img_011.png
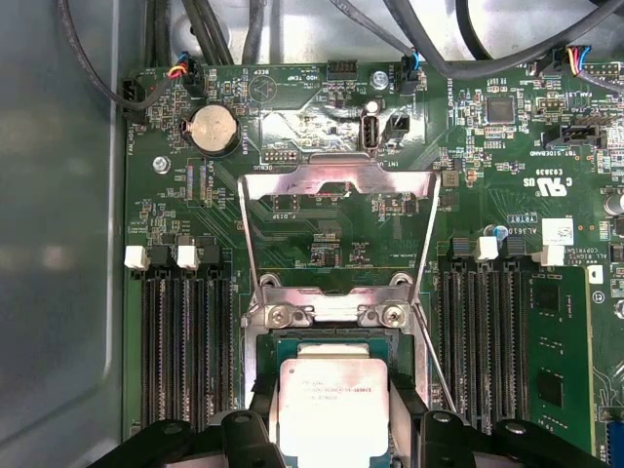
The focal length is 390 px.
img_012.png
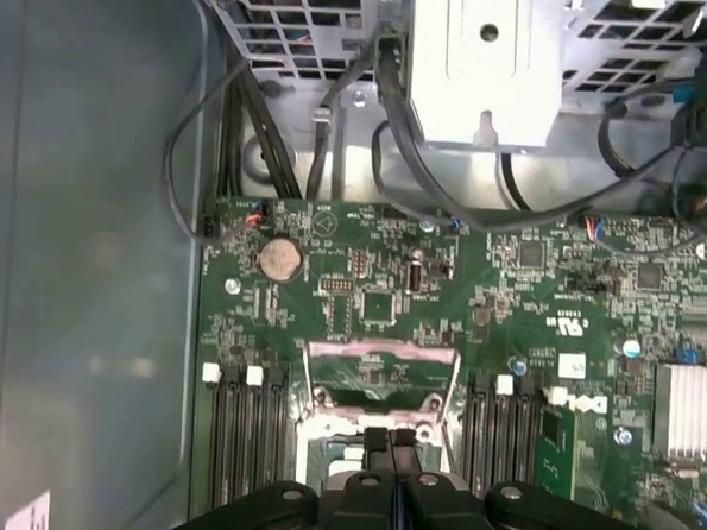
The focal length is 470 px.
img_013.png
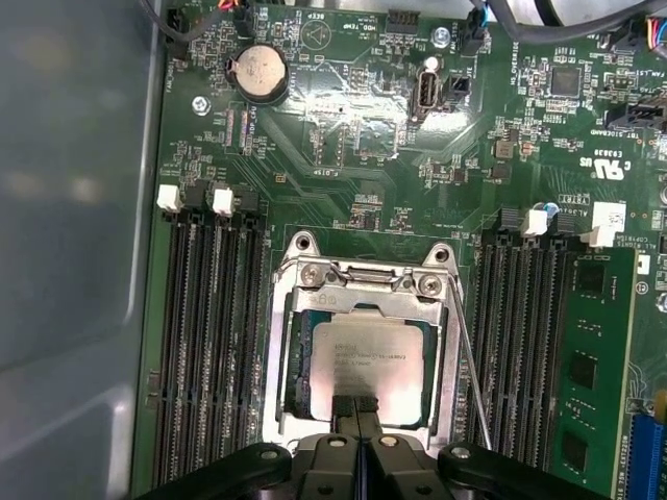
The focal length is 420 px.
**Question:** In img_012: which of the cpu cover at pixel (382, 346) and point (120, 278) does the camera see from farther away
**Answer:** The cpu cover at pixel (382, 346) is the more distant one.

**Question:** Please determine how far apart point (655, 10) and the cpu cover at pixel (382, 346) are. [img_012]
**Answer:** ~17.3 cm

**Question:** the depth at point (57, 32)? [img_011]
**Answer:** About 12.9 cm from the camera.

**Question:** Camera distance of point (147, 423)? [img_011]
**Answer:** The camera is 15.9 cm from point (147, 423).

